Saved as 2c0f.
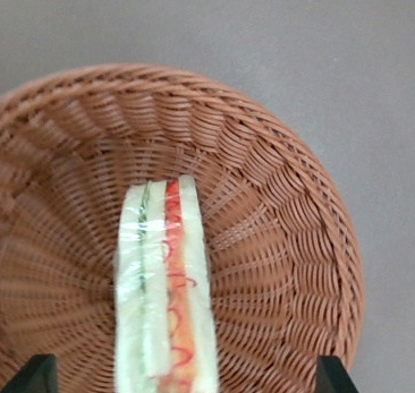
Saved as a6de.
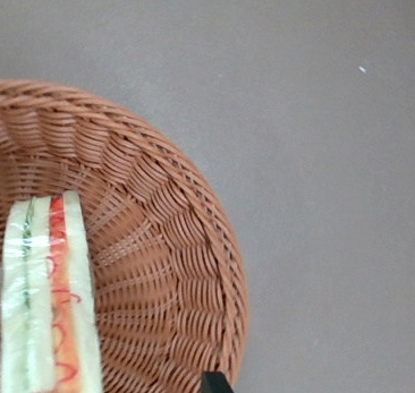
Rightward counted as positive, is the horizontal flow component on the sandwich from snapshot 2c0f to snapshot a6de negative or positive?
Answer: Negative
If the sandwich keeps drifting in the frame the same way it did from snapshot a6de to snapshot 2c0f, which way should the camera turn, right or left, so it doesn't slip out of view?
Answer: Right
